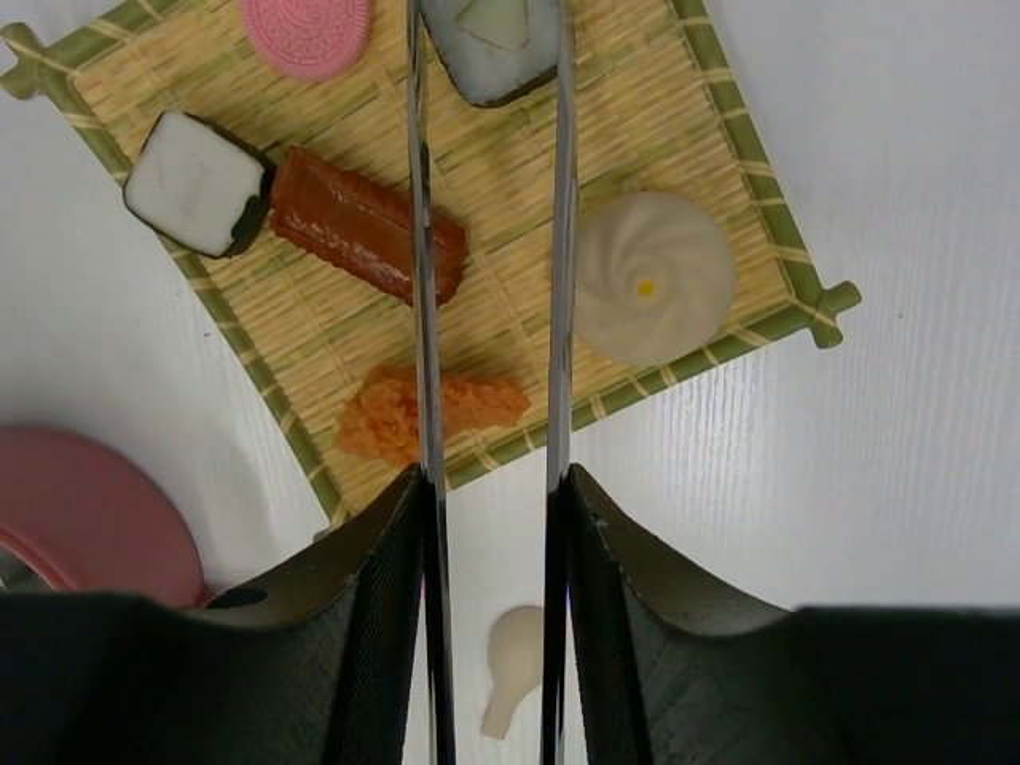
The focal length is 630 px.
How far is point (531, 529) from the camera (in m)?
0.275
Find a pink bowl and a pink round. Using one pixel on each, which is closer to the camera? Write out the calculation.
Pink bowl: at (86, 518), depth ~ 24.3 cm
Pink round: at (309, 40), depth ~ 21.2 cm
Comparison: 21.2 < 24.3
Closer: pink round
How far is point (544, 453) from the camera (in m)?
0.263
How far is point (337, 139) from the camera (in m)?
0.228
